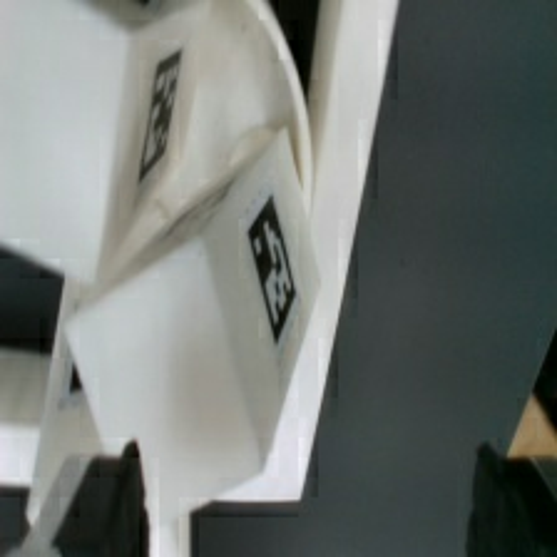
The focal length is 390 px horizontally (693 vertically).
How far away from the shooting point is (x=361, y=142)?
0.156 m

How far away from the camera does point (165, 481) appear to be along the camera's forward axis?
0.095 m

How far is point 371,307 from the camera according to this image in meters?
0.220

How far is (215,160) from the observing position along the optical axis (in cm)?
17.2

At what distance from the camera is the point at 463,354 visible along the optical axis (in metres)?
0.239

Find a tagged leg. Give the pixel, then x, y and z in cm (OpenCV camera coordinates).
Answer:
(212, 312), at (-1.5, 0.5, 8.5)

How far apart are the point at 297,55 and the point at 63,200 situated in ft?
0.376

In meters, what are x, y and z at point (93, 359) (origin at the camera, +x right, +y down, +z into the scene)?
(-0.043, 0.011, 0.090)

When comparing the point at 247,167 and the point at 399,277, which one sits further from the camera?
the point at 399,277

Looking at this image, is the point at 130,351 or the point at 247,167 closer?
the point at 130,351

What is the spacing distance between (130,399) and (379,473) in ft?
0.665

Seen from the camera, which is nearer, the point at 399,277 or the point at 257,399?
the point at 257,399

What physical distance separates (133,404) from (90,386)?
0.010 meters

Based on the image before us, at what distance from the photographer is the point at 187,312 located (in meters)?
0.086

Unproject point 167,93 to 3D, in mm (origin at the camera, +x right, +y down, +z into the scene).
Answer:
(-33, -29, 114)

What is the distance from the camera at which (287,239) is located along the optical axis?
12.5 cm

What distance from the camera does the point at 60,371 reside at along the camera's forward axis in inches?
4.80
